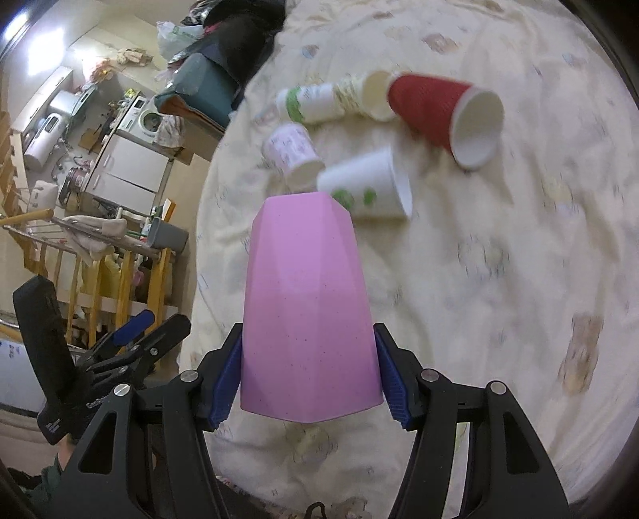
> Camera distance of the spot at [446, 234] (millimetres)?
205
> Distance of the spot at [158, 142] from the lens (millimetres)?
685
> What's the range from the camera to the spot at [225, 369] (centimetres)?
8
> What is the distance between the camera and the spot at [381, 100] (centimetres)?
24
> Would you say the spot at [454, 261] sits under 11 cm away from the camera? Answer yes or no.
no
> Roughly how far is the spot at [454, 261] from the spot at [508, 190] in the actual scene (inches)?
4
